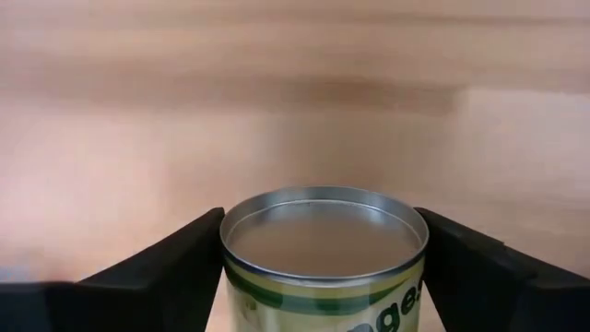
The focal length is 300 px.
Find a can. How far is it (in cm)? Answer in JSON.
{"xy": [312, 290], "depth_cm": 7.7}
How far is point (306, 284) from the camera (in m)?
0.076
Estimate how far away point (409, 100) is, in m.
0.146
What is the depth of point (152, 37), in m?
0.164
